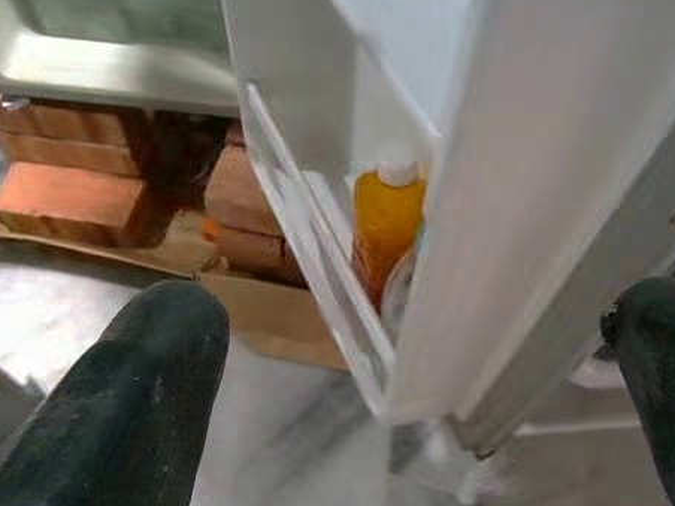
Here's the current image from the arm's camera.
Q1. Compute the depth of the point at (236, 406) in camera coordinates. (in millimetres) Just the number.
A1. 823

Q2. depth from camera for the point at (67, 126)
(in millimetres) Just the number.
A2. 881

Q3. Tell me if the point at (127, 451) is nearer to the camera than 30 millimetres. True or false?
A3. false

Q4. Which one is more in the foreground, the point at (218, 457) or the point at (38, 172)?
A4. point at (218, 457)

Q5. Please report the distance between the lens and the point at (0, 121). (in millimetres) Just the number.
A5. 899

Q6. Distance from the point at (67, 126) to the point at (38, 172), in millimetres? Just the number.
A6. 115

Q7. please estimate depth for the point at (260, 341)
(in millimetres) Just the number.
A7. 860

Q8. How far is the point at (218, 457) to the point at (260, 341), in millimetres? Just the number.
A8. 166

